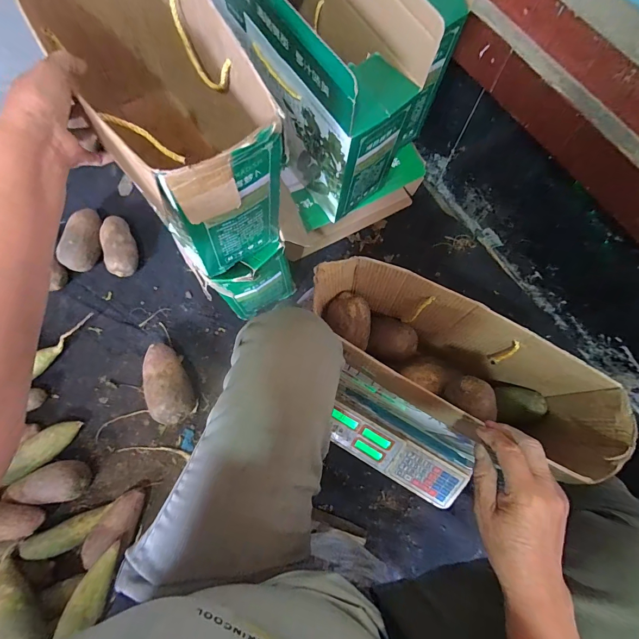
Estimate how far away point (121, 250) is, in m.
0.804
